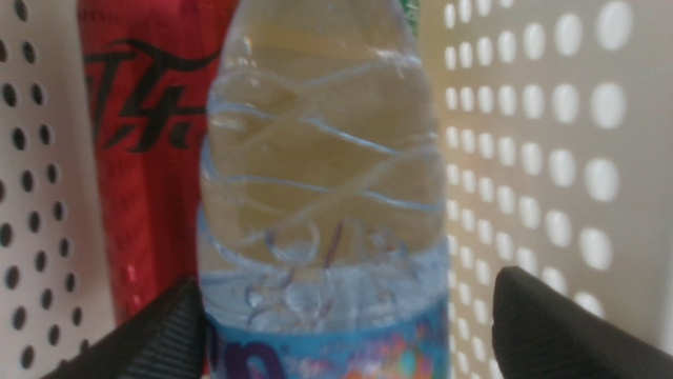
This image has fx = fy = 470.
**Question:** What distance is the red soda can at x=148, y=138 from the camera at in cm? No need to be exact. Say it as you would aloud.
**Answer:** Thirteen centimetres

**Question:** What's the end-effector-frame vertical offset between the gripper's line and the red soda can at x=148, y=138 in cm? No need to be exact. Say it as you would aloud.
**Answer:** Up by three centimetres

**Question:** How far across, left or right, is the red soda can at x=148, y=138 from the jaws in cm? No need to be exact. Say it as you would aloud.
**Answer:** Left by six centimetres

